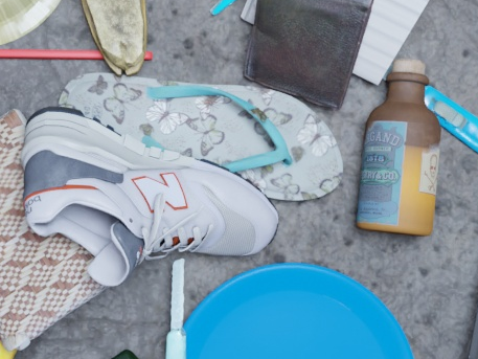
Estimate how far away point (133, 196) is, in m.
0.760
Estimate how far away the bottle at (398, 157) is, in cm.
86.7
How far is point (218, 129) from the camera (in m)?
0.845
